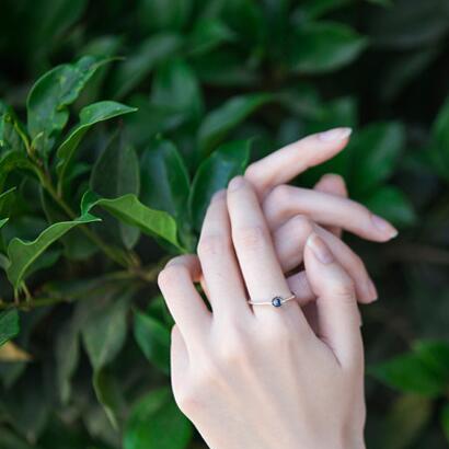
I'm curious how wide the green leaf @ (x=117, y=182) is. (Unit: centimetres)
2.2cm

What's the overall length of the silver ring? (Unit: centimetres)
1.8cm

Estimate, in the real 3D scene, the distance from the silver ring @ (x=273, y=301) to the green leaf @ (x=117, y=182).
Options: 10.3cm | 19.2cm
10.3cm

